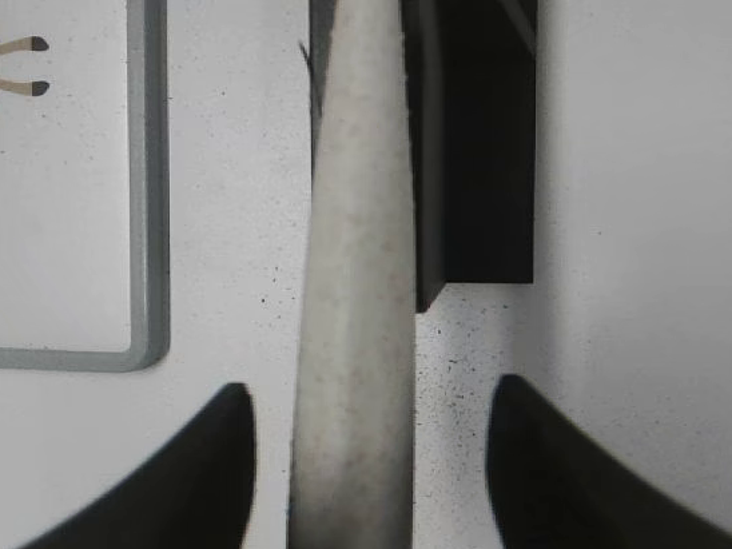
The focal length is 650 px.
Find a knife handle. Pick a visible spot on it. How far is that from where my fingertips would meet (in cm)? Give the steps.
Where the fingertips would meet: at (372, 433), depth: about 12.1 cm
Knife handle: at (351, 269), depth: about 9.7 cm
Ahead = object depth - fingertip depth = 9.7 - 12.1 = -2.4 cm
Right of the fingertips: about -0.3 cm
Down from the fingertips: about -2.9 cm
Distance = sqrt(ahead^2 + right^2 + down^2) = sqrt((-2.4)^2 + (-0.3)^2 + (-2.9)^2) = 3.8 cm
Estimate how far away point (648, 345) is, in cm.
23.0
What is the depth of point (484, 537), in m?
0.24
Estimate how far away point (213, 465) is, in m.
0.09
